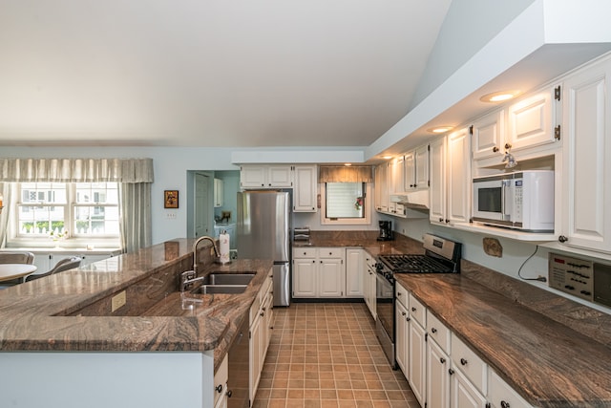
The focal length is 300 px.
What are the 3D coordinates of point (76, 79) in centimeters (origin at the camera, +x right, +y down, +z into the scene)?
(-261, -142, 340)

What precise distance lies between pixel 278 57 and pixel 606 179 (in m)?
2.91

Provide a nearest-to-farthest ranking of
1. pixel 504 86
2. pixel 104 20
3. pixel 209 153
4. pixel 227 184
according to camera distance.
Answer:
pixel 504 86, pixel 104 20, pixel 209 153, pixel 227 184

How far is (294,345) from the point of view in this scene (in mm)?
3107

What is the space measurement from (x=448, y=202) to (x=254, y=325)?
1.73 metres

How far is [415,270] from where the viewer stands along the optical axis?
266cm

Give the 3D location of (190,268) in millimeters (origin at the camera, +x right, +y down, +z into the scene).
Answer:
(-971, 540, 2514)

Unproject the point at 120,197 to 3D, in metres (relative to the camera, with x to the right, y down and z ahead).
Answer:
(-2.97, -0.11, 4.80)

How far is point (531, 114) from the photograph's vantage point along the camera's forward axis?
1472 millimetres

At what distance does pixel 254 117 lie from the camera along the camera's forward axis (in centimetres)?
405

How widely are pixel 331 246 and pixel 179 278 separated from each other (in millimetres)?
2461

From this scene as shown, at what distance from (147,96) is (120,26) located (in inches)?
36.3

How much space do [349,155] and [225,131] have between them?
1.86 m

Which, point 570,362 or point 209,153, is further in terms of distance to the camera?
point 209,153

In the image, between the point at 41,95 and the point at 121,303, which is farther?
the point at 41,95

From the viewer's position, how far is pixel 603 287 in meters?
1.36

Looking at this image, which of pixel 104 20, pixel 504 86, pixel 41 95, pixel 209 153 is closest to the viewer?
pixel 504 86

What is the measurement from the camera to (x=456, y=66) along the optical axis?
274cm

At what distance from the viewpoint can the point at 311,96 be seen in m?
3.69

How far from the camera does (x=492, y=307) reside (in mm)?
1811

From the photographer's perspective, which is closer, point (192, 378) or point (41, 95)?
point (192, 378)

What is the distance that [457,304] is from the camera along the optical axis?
1844 mm

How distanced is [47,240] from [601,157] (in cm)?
683
